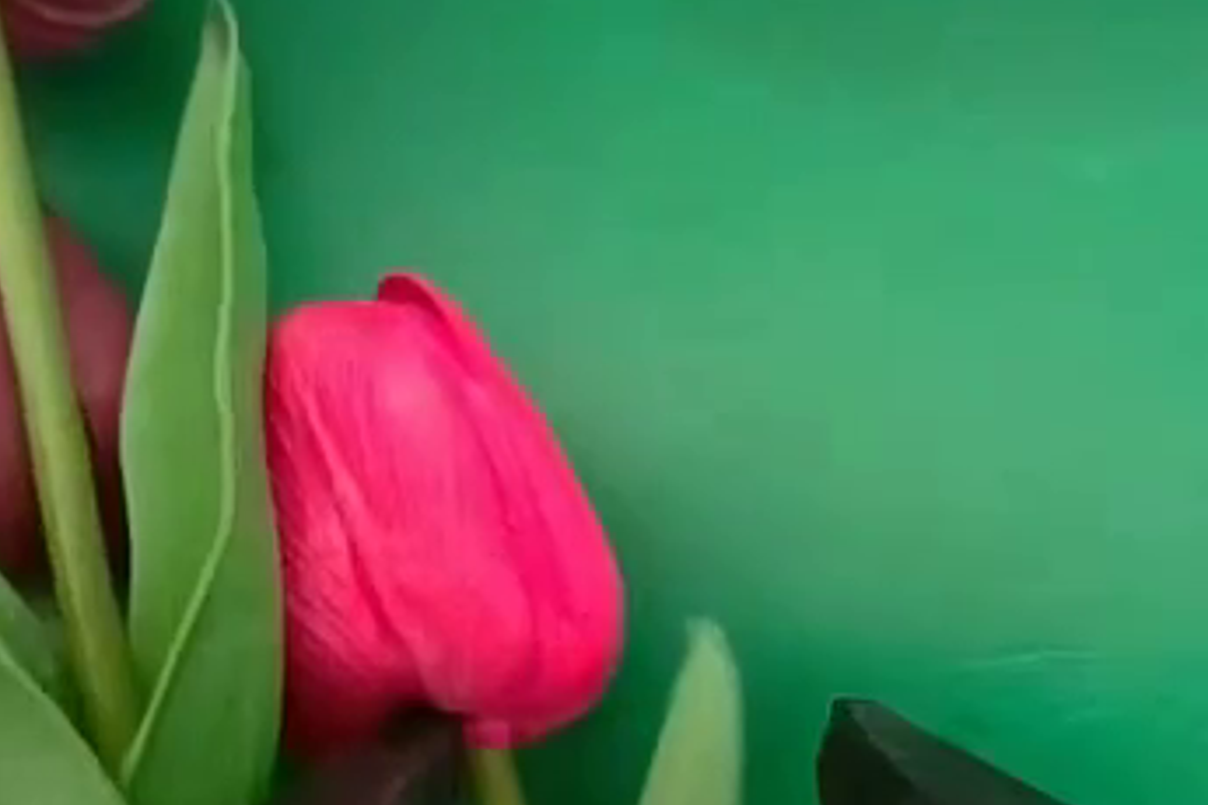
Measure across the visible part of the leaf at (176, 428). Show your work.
Actual size ≈ 1.2 cm
Edges: (124, 428), (260, 429)
Size in the image = sqrt((260 - 124)^2 + (429 - 428)^2) = 136 px
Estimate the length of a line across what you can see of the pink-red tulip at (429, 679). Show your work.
Actual size ≈ 2.9 cm
Edges: (288, 690), (613, 667)
Size in the image = sqrt((613 - 288)^2 + (690 - 667)^2) = 326 px
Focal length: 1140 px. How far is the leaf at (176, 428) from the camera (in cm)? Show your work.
Distance = focal length * actual size / size in the image = 1140 * 1.2 / 136 = 10.1 cm
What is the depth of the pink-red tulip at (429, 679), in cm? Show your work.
Distance = focal length * actual size / size in the image = 1140 * 2.9 / 326 = 10.1 cm
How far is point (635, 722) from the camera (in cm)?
12.4
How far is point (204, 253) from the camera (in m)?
0.102
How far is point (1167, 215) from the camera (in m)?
0.124
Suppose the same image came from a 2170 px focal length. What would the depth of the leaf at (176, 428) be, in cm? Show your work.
Distance = focal length * actual size / size in the image = 2170 * 1.2 / 136 = 19.1 cm
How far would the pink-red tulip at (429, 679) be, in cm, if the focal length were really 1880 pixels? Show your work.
Distance = focal length * actual size / size in the image = 1880 * 2.9 / 326 = 16.7 cm
